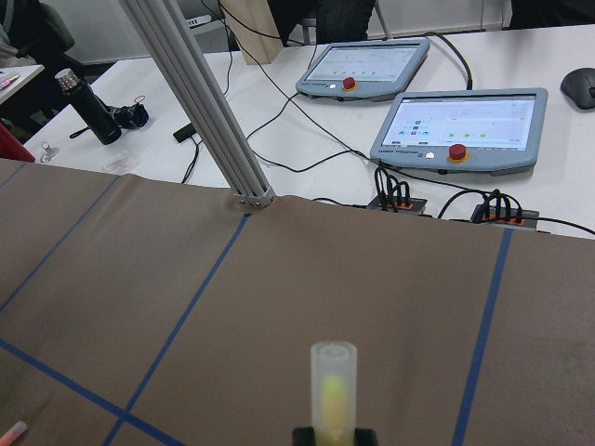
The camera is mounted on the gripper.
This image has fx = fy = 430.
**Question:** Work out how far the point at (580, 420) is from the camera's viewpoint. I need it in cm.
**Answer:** 40.4 cm.

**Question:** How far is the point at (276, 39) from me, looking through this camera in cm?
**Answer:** 132.4 cm.

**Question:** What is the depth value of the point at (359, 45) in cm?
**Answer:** 115.5 cm.

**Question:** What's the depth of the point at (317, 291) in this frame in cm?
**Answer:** 59.5 cm.

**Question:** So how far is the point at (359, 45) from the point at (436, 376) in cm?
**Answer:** 94.1 cm.

